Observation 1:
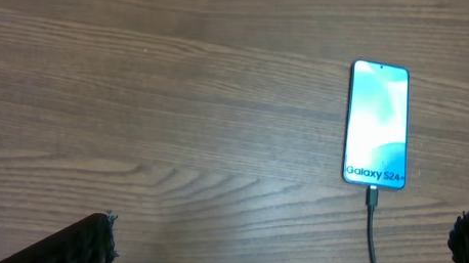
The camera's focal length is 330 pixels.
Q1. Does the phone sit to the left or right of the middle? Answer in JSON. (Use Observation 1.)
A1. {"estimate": "right"}

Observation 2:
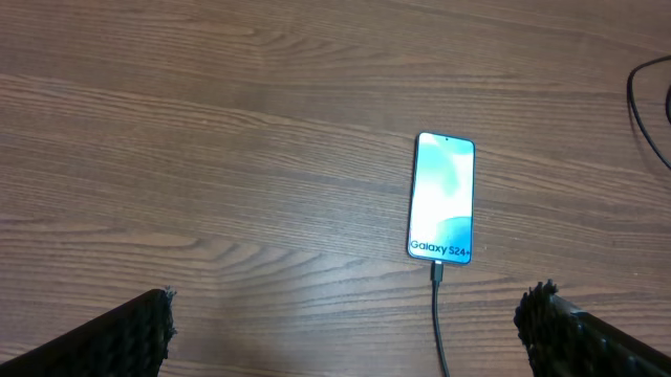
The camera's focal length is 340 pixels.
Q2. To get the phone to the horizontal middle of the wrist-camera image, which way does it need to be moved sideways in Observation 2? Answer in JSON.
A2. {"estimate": "left"}

